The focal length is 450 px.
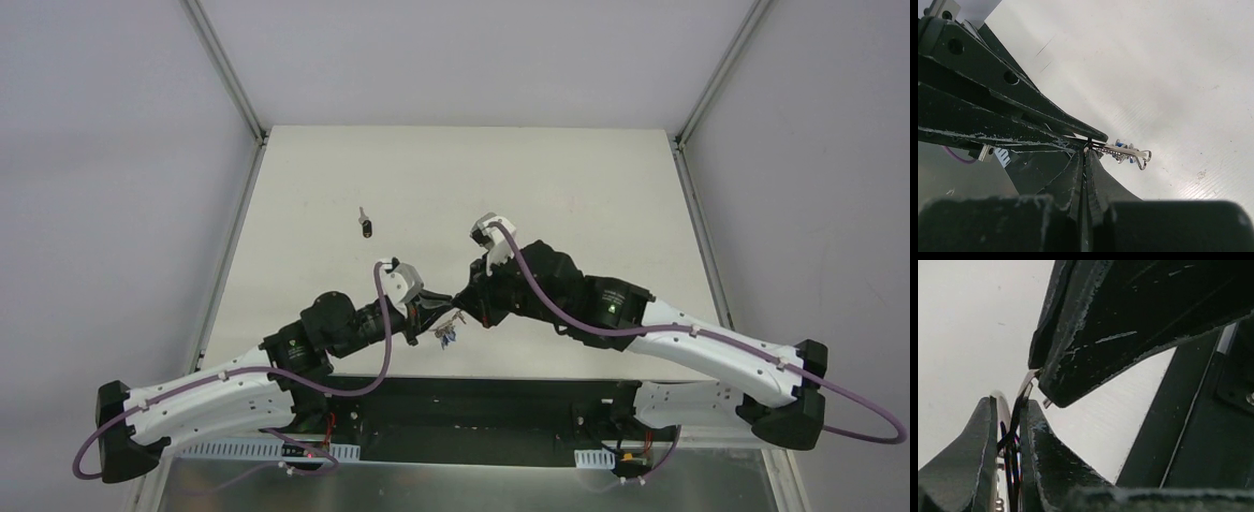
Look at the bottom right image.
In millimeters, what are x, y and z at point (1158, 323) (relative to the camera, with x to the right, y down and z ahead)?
(19, -17, 124)

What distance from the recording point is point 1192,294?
0.399 feet

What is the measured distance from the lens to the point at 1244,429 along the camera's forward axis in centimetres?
44.7

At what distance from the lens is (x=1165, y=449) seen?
0.420 metres

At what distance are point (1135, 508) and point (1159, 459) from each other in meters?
0.385

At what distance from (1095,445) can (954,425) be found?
0.125 m

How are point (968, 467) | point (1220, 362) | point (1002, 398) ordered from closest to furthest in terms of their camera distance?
point (968, 467) → point (1002, 398) → point (1220, 362)

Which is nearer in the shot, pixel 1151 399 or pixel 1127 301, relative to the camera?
pixel 1127 301

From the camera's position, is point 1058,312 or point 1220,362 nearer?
point 1058,312

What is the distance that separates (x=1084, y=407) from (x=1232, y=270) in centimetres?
30.6

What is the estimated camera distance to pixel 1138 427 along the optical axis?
421 mm

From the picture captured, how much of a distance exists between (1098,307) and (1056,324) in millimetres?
14

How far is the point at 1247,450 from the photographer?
0.434 m

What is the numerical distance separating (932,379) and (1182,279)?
0.329 meters

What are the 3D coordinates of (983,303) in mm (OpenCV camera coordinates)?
(-109, -87, 459)

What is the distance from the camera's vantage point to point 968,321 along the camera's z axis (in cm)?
44.3

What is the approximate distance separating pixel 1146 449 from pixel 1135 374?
0.077 metres

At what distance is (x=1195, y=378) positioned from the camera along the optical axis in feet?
1.539

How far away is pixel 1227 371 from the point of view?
47.6cm

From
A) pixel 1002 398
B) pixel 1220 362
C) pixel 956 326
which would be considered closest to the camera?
pixel 1002 398

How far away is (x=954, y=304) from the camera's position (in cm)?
45.2

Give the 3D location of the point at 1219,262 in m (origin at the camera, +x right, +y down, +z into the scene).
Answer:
(0.034, -0.032, 0.118)

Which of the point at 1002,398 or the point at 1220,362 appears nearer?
the point at 1002,398
